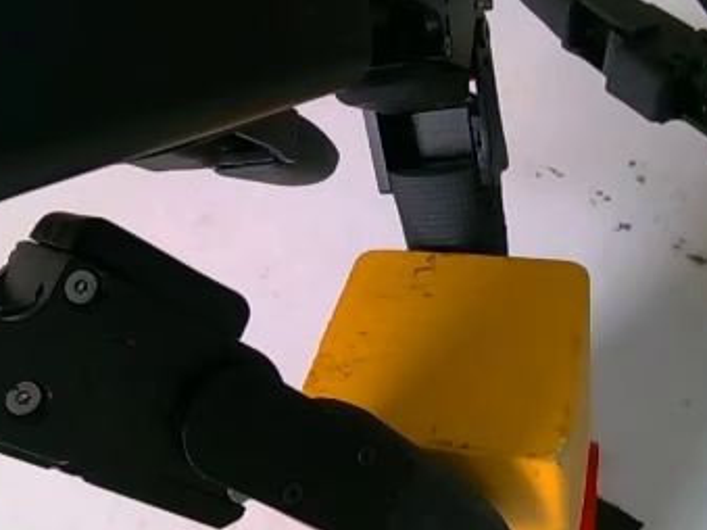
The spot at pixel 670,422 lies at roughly 0.257 m from the camera.
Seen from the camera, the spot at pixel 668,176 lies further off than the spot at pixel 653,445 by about 0.076 m.
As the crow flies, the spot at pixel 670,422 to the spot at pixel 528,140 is 0.144 m.
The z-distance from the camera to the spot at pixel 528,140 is 0.356 m.
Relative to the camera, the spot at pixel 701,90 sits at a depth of 0.223 m.
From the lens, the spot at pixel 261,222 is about 0.346 m away.
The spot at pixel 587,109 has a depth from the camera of 0.364 m.
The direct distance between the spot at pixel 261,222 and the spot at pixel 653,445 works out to 0.175 m.
